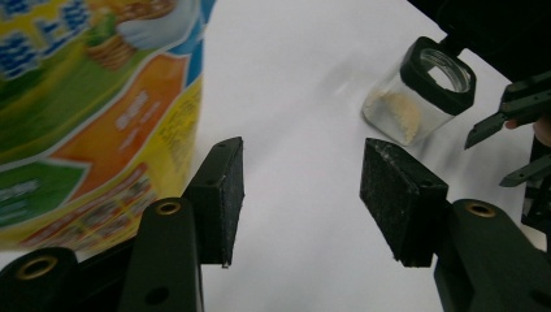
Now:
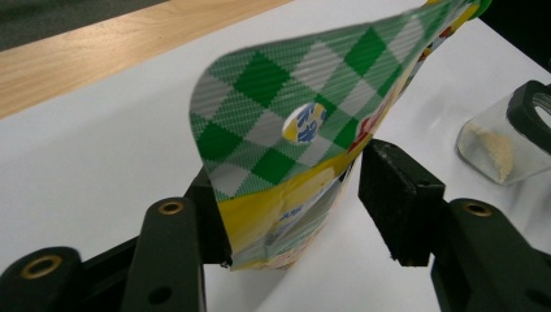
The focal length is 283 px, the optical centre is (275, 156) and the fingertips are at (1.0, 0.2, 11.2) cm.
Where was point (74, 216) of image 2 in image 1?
out of view
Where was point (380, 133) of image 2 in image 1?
[282, 99]
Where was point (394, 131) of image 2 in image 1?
[295, 97]
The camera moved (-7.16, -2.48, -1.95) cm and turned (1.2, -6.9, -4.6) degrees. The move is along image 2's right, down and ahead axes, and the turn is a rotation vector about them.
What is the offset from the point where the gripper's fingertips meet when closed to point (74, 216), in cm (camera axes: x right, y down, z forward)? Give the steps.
In image 1: out of view, so can't triangulate
Depth ≈ 19.3 cm
Right of the camera ≈ -13.9 cm
Down from the camera ≈ 4.2 cm
From the fingertips = (right, down, depth) - fingertips = (-13.9, 4.2, 19.3) - (1.0, 0.2, 11.2) = (-14.9, 4.0, 8.1) cm
Would the fingertips close on that exact spot? no
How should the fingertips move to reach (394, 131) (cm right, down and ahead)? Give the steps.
In image 1: (295, 97)
Lens distortion: small
With the camera's turn undone = (295, 97) rotated by (-1.2, 6.9, 4.6) degrees = (334, 105)
Disparity in x = 334 - 394 = -60 px
Pixels from centre = 334 - 275 = 59 px
Depth = (focal length · move right - pixels from centre · move ahead) / disparity = (283 · (-7.16) - 59 · (-1.95)) / (-60) = (-2026.28 - (-115.05)) / (-60) = -1911.23 / (-60) = 31.9 cm
Right of the camera = (x - centre x) · depth / focal length = (394 - 275) · 31.9 / 283 = 13.4 cm
Down from the camera = (y - centre y) · depth / focal length = (131 - 156) · 31.9 / 283 = -2.8 cm
From the fingertips = (right, down, depth) - fingertips = (13.4, -2.8, 31.9) - (1.0, 0.2, 11.2) = (12.4, -3.0, 20.7) cm
Would the fingertips close on that exact spot? no
